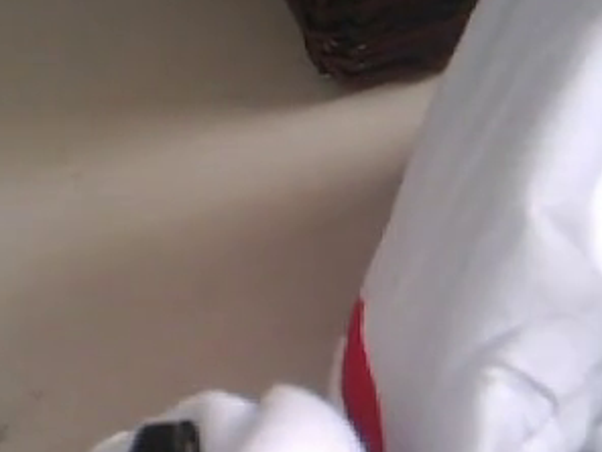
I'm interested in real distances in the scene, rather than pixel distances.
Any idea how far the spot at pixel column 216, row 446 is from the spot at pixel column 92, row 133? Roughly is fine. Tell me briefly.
It's about 40 cm.
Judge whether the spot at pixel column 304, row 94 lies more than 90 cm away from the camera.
No.
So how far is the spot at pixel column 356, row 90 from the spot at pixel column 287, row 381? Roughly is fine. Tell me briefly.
It comes to 15 cm.
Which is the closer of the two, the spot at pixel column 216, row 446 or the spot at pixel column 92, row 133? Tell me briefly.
The spot at pixel column 216, row 446.
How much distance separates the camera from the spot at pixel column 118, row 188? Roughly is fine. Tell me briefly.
It's 47 cm away.
